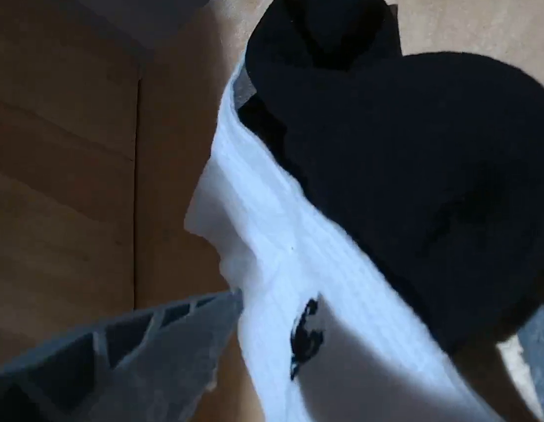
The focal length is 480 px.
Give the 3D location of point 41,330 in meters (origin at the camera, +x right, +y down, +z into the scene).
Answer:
(-0.091, 0.047, 0.203)

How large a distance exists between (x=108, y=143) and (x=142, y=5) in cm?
66.2

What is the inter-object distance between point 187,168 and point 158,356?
7.17 inches

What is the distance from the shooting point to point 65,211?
9.90 inches

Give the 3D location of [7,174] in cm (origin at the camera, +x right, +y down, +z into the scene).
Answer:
(-12.5, -1.6, 23.8)

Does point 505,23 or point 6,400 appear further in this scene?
point 505,23

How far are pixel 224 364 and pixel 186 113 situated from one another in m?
0.161

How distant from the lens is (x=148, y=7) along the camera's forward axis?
87.4 centimetres

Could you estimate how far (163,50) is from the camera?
1.229 ft

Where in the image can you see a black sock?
[424,169]

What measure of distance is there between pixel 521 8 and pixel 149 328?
0.140 meters

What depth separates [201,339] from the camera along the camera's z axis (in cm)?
10.3

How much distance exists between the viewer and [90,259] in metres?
0.243

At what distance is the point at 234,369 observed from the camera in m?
0.178

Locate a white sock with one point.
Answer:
[316,290]

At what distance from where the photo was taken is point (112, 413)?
7.9 centimetres

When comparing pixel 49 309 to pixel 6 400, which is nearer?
pixel 6 400

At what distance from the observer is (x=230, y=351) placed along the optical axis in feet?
0.599
